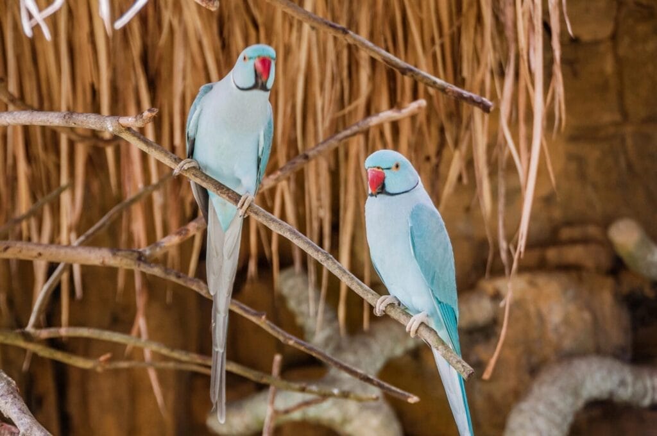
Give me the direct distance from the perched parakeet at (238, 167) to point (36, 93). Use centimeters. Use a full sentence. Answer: In the real scene, the perched parakeet at (238, 167) and point (36, 93) are separated by 46.6 cm, point to point.
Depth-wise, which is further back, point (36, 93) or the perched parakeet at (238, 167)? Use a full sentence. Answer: Looking at point (36, 93) and the perched parakeet at (238, 167), the one further back is point (36, 93).
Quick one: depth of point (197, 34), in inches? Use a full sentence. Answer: The z-distance from the camera to point (197, 34) is 51.5 in.
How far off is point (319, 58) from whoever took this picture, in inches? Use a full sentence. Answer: Seen from the camera, point (319, 58) lies at a depth of 53.9 in.
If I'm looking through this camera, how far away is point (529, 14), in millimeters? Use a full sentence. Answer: The depth of point (529, 14) is 1219 mm.
